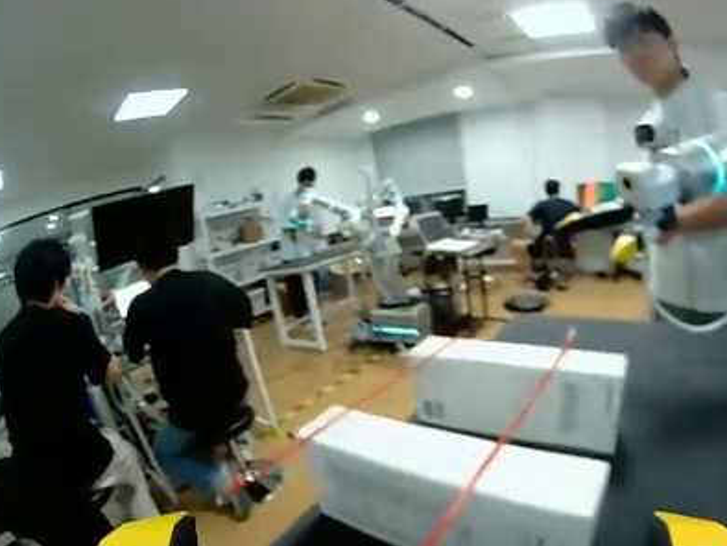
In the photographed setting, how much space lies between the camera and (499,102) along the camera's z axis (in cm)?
487.9

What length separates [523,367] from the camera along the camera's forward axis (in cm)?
41.5

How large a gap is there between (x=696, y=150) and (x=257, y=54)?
3.236 m

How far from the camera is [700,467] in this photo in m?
0.279

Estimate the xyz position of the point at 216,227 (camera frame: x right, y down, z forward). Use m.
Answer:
(-1.823, -0.617, 4.630)

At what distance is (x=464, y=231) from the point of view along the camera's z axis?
120.94 inches

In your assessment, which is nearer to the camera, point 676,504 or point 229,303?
point 676,504

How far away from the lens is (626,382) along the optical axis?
0.506m

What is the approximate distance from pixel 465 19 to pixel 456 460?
3.354 m

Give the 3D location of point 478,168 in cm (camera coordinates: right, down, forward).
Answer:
(159.3, -155.6, 536.1)

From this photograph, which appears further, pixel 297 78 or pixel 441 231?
pixel 297 78

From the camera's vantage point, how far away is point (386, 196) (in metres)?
3.756

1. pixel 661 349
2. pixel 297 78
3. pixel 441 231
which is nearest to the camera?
pixel 661 349

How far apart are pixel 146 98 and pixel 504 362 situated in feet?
12.332

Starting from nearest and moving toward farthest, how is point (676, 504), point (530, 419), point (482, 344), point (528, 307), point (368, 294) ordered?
point (676, 504)
point (530, 419)
point (482, 344)
point (528, 307)
point (368, 294)

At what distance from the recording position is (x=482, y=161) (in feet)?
17.401

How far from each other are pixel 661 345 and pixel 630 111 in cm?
476.6

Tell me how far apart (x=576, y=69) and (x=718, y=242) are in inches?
149.27

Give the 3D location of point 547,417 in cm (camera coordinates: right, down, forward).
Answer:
(21.8, 16.8, 40.5)

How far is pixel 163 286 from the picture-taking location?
1366 millimetres

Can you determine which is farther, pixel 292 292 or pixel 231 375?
pixel 292 292

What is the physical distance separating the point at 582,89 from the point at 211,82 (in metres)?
4.186

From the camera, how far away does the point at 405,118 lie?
219.70 inches
